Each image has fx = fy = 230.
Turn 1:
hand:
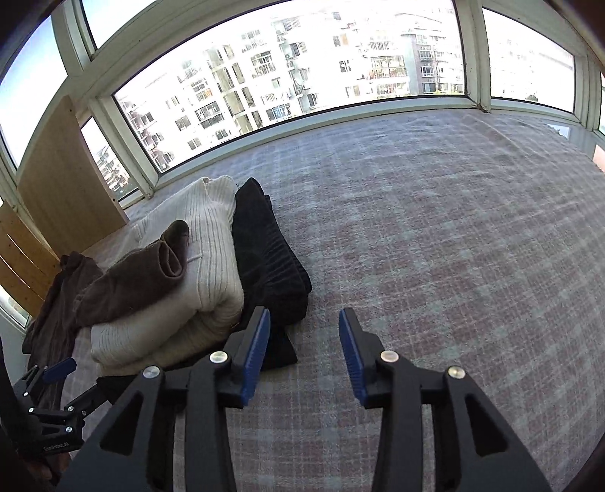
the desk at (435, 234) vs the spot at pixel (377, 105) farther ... spot at pixel (377, 105)
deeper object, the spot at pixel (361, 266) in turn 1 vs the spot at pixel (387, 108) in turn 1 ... spot at pixel (387, 108) in turn 1
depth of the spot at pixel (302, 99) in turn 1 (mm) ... 456
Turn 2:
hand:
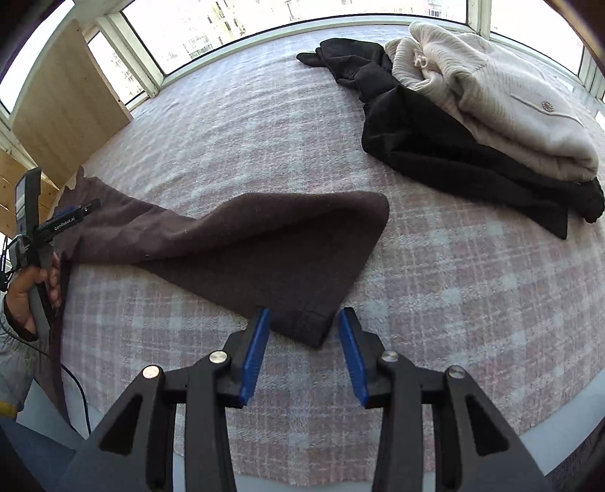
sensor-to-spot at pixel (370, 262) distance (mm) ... 135
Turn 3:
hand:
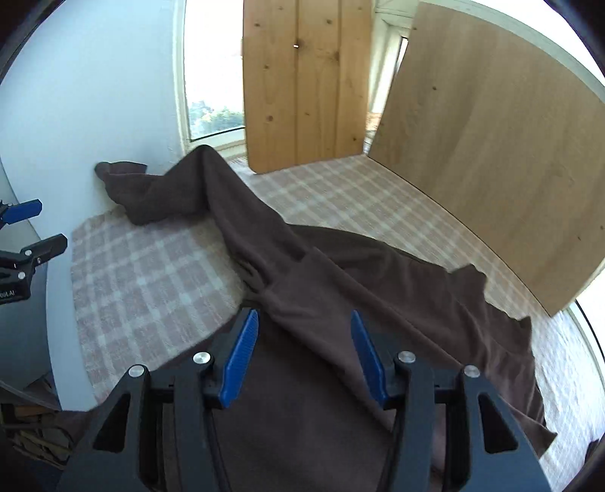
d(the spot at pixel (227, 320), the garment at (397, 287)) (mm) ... 192
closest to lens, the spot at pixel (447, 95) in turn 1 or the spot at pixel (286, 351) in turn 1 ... spot at pixel (286, 351) in turn 1
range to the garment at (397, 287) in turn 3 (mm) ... 252
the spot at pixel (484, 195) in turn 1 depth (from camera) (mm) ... 202
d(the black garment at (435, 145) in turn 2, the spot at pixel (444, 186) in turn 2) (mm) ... 29
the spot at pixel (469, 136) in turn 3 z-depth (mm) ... 316
